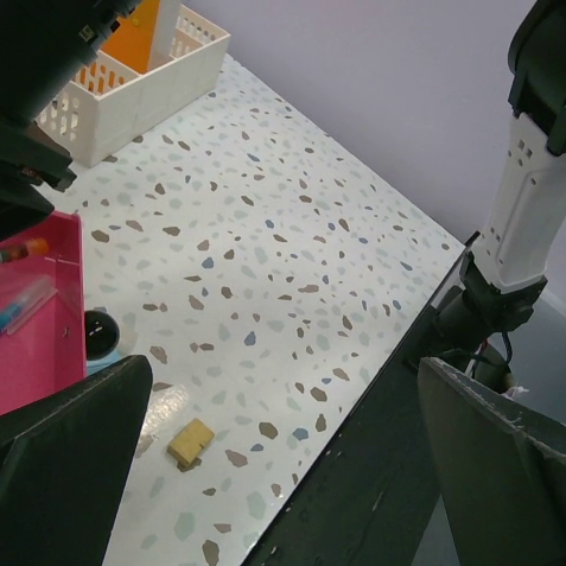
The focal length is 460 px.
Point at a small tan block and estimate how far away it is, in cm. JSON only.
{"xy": [195, 438], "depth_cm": 37.1}
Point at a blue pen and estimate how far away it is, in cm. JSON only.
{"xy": [20, 309], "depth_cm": 27.0}
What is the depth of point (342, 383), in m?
0.488
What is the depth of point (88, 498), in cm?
10.4
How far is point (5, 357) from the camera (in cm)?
25.3
